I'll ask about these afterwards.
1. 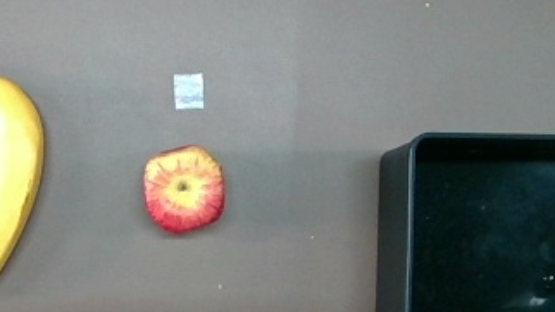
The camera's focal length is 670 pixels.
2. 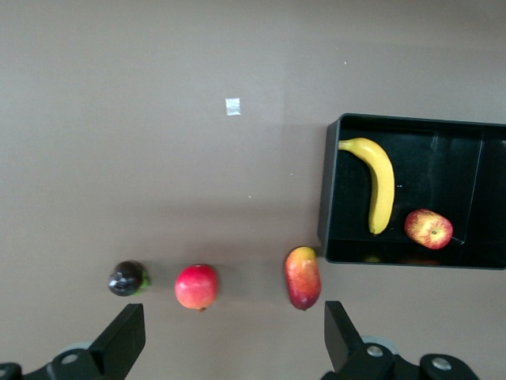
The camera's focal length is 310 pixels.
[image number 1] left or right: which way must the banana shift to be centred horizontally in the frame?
Right
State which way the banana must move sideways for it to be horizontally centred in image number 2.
Left
